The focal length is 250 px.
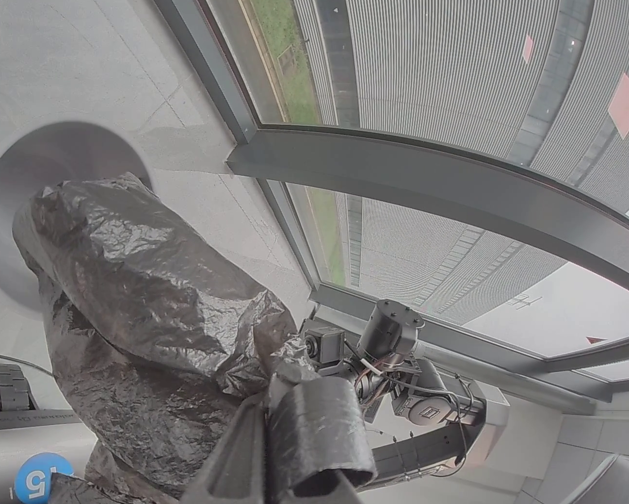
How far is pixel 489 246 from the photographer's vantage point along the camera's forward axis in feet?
2.970

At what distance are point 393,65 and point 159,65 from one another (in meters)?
0.504

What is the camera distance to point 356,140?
656 millimetres

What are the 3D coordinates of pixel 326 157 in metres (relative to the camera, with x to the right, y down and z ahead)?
(0.035, -0.247, 0.647)

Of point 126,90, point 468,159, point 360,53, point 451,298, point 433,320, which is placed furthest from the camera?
point 433,320

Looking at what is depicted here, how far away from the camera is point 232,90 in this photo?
0.590m

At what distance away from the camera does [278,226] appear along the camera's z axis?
1.174 metres

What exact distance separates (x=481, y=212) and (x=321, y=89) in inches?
18.65

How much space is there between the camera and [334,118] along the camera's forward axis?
659 millimetres

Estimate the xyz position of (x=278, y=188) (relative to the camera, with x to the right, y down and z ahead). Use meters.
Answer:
(-0.136, -0.251, 0.976)

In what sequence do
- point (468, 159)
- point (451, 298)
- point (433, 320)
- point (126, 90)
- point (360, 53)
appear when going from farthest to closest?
point (433, 320) > point (451, 298) > point (468, 159) > point (360, 53) > point (126, 90)

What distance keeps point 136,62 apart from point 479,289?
1573mm

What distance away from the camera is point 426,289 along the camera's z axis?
142.8cm

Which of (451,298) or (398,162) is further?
(451,298)

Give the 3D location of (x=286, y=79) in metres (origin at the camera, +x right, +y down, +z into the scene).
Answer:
(-0.056, -0.446, 0.581)

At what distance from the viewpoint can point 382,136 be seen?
0.645 metres

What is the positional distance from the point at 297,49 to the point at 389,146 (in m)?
0.324

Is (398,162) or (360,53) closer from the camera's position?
(360,53)

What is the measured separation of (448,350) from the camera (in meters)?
1.740

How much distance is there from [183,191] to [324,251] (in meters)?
1.005

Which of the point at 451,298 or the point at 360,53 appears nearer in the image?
the point at 360,53

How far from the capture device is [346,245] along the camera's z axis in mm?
1334

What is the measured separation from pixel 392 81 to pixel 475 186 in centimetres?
29.8
